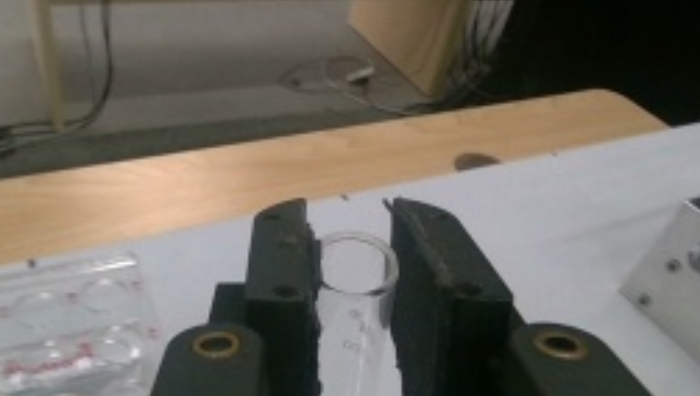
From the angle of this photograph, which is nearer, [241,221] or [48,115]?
[241,221]

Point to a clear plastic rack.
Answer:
[46,349]

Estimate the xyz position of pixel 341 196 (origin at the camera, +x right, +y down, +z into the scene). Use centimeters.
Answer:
(-0.7, 0.0, 41.0)

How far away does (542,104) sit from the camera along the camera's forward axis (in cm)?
62.8

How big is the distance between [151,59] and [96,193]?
5.307ft

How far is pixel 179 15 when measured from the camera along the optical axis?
7.146ft

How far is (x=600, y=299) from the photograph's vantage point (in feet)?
1.259

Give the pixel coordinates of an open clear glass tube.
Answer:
(350, 327)

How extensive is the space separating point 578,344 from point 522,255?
340mm

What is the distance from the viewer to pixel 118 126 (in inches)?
61.54

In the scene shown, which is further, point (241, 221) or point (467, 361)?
point (241, 221)

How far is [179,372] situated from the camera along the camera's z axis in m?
0.064

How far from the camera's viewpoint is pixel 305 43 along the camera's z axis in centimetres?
219.4

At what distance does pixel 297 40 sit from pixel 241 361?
7.256 feet

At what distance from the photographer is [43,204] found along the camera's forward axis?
0.374 meters

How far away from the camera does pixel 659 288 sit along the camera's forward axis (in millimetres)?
372

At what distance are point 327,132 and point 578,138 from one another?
0.240 m

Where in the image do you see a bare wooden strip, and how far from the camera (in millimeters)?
(46, 207), 373 millimeters

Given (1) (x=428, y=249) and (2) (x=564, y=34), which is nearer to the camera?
(1) (x=428, y=249)

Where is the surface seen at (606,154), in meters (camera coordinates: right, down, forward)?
(0.210, -0.034, 0.529)
